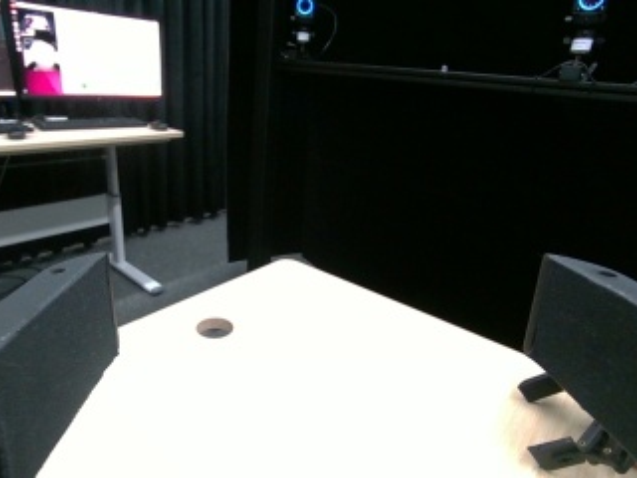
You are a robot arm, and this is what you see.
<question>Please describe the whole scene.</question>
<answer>A pale tabletop with a round hole in it fills the foreground, with dark angular gripper parts at the left and right edges. Behind it on the left is another desk with a lit monitor and a keyboard, in front of dark curtains. The rest of the background is mostly black, with two devices showing glowing blue rings mounted on a rail near the top.</answer>
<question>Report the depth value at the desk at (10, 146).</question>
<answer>1331 mm</answer>
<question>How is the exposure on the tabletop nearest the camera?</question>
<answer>It is overexposed, so most of the surface looks washed out to nearly white.</answer>
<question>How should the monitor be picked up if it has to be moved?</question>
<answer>By its frame or stand, not the screen.</answer>
